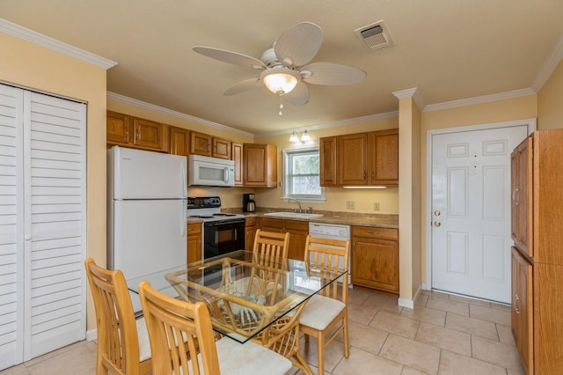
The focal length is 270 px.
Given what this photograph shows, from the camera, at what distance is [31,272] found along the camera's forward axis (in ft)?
6.59

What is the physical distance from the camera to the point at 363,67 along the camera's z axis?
2412 millimetres

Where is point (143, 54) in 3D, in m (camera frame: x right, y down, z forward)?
(-1.14, -1.11, 2.22)

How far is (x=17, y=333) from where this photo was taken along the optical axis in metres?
1.96

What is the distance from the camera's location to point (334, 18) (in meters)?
1.73

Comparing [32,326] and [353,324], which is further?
[353,324]

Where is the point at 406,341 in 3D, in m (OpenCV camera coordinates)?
(1.09, 1.33, 2.32)

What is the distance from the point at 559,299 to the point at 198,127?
4.26 m

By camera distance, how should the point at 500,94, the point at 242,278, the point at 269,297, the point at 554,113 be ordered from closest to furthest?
the point at 269,297
the point at 242,278
the point at 554,113
the point at 500,94

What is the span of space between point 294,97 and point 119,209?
1.91 metres

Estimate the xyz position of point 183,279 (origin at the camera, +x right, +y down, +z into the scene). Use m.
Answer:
(-0.72, 0.68, 1.97)

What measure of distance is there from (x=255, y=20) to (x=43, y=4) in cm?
131

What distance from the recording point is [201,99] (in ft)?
10.8

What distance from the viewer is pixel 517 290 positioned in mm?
1945

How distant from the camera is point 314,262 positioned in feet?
7.65

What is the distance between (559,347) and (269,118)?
369 centimetres

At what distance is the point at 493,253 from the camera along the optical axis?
3150 millimetres

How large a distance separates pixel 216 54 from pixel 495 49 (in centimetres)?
217

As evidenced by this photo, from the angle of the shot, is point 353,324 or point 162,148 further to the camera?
point 162,148

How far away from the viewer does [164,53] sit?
7.22 ft

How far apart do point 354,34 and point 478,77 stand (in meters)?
1.56

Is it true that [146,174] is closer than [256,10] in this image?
No

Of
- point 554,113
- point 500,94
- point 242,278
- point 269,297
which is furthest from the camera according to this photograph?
point 500,94
